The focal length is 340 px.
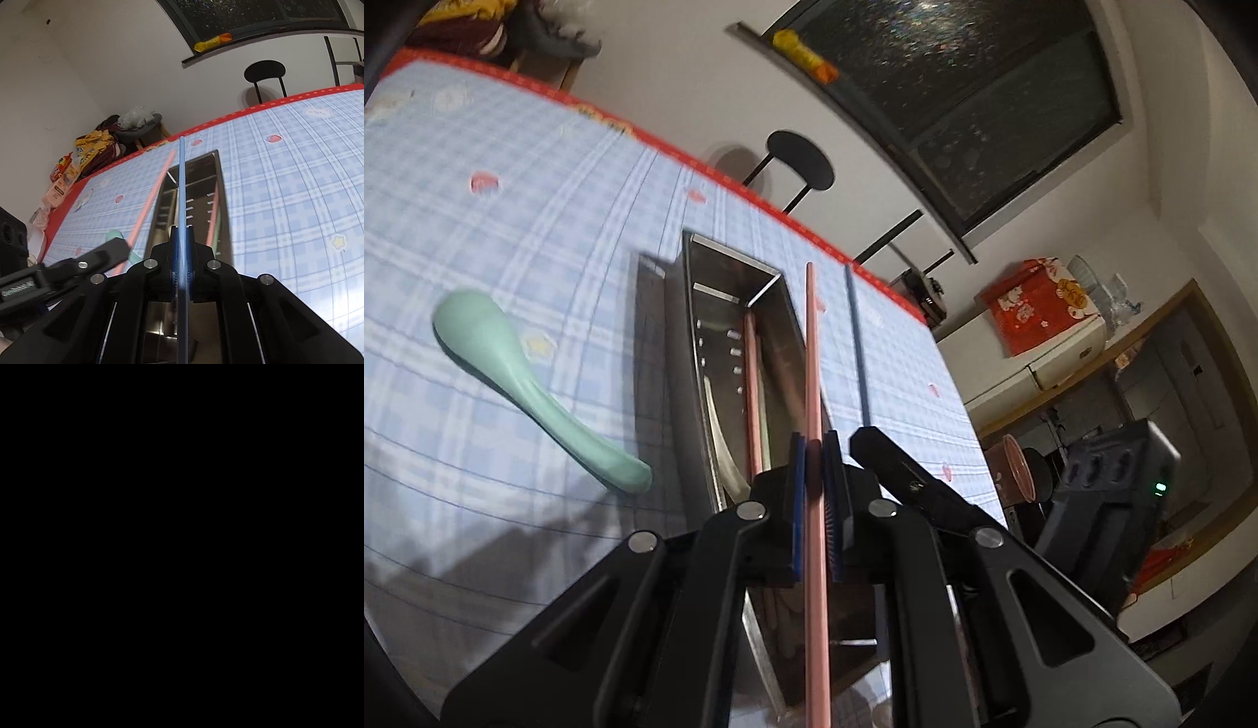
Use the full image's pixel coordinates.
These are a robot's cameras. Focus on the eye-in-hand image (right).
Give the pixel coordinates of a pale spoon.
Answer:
[722, 442]

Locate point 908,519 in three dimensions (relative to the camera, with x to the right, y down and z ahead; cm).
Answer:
(2.3, 3.8, 7.4)

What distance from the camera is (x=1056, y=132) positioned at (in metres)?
1.120

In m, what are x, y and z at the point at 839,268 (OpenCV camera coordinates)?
(0.042, -0.137, 0.508)

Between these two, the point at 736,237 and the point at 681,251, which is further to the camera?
the point at 736,237

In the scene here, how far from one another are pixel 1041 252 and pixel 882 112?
1.274 meters

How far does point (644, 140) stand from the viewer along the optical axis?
30.9 cm

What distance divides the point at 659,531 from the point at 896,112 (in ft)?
4.776

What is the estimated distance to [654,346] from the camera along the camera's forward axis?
197mm

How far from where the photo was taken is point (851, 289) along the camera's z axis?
1.636 feet

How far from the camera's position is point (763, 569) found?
0.214 ft

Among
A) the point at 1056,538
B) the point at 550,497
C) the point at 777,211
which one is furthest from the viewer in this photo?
the point at 777,211

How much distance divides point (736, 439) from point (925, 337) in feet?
1.784

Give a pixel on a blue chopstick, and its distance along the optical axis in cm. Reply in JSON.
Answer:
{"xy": [858, 341], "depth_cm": 41.3}

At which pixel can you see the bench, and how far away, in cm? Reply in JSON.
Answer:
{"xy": [549, 223], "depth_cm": 17.0}

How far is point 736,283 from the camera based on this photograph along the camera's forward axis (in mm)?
266

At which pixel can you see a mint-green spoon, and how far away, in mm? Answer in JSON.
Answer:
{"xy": [527, 386], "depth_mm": 117}

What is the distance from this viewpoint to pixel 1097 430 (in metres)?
2.721

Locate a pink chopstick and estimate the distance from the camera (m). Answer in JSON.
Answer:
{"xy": [813, 359], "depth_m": 0.155}

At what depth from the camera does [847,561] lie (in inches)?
2.66

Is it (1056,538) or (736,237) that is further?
(736,237)

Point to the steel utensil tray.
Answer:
[694, 292]

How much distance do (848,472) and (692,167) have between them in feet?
1.317
